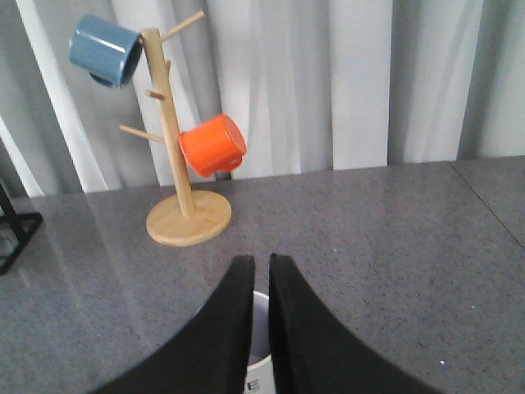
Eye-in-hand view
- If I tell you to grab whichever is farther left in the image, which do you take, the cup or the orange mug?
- the cup
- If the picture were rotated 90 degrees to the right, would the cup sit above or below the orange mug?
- above
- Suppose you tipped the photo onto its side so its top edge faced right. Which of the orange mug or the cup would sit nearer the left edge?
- the orange mug
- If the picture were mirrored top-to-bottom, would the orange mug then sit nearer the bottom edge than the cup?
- no
